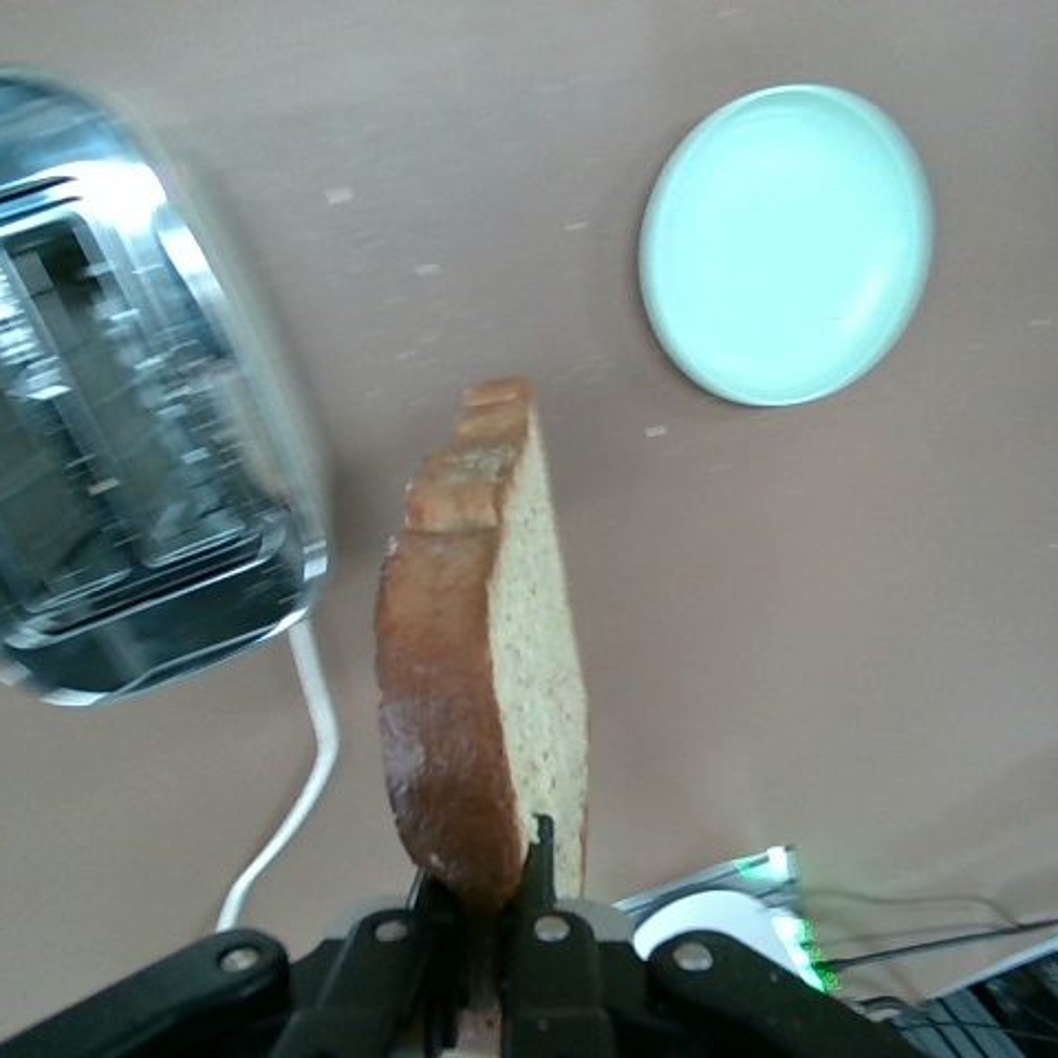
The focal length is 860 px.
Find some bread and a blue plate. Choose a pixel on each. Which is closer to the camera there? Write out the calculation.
Bread: pixel (477, 644), depth ≈ 12.4 cm
Blue plate: pixel (785, 232), depth ≈ 56.6 cm
Compare the depths: 12.4 < 56.6
Answer: bread
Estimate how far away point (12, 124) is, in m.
0.307
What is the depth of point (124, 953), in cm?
62.5
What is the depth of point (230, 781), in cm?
60.3
